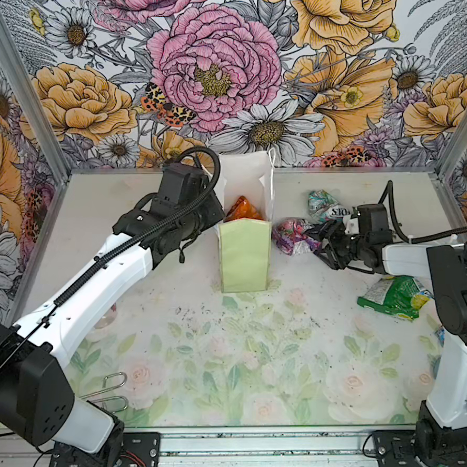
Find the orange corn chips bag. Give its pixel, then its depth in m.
(242, 208), 0.990 m
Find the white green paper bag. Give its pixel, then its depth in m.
(246, 244), 0.810 m
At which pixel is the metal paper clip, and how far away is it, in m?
(94, 395), 0.826 m
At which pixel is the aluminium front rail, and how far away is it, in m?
(287, 456), 0.769 m
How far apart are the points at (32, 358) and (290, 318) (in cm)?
62.4
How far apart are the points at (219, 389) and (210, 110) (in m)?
0.705
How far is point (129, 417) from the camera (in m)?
0.799
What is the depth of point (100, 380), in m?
0.842
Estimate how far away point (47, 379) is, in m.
0.412
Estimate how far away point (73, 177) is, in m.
1.247
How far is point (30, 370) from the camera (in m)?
0.410
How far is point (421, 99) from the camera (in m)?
1.092
